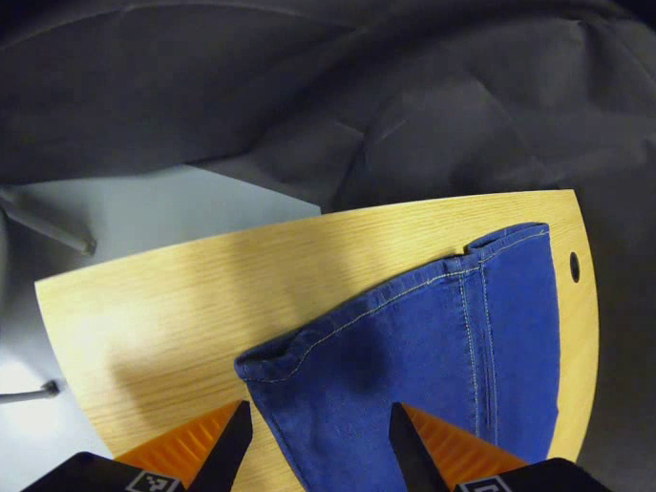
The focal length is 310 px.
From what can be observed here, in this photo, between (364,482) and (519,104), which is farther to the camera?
(519,104)

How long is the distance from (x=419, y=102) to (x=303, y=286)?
55.4 cm

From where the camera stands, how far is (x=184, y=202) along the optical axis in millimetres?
873

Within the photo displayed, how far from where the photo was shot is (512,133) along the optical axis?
0.50 meters

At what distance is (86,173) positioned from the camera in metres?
0.63

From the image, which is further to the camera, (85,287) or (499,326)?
(499,326)

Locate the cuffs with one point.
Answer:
[382, 315]

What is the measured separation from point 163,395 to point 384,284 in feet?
0.55

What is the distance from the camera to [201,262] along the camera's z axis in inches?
6.32

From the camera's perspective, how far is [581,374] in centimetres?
42.7

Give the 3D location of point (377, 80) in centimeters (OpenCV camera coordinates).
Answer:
(9.6, -37.5, 51.9)

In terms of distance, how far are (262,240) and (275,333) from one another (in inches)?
2.53

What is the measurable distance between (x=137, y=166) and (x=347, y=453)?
85.3 cm

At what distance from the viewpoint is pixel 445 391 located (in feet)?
0.74

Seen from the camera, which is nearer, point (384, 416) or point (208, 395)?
point (208, 395)

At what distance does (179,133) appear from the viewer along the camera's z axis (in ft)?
1.89

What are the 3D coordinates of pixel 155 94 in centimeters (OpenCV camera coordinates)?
(-28.5, -30.5, 39.7)

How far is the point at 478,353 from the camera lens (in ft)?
0.84
